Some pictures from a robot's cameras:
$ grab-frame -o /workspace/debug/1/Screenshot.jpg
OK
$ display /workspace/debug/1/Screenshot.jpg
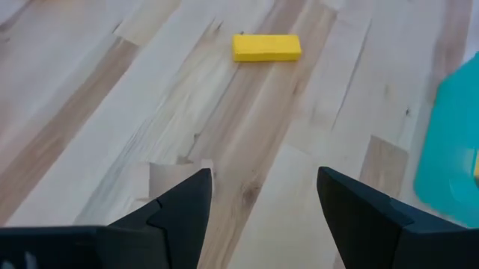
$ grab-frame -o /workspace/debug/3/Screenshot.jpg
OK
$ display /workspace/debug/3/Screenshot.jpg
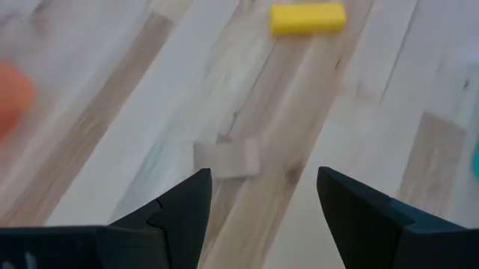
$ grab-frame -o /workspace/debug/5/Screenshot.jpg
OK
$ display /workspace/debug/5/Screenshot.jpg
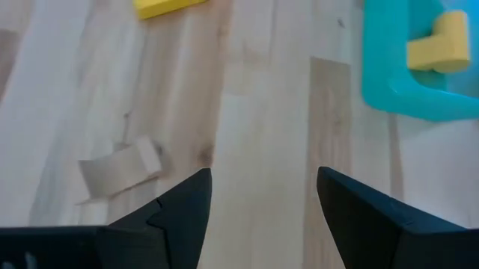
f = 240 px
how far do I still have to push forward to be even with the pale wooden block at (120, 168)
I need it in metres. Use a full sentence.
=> Counting only the direction the gripper points, the pale wooden block at (120, 168) is ahead of the jaw tips by 0.080 m.
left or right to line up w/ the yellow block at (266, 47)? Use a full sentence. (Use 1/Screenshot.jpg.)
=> To line up with the yellow block at (266, 47), the gripper must shift right.
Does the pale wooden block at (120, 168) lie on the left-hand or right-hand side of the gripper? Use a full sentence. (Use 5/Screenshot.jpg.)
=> Horizontally, the pale wooden block at (120, 168) is offset from the gripper to the left.
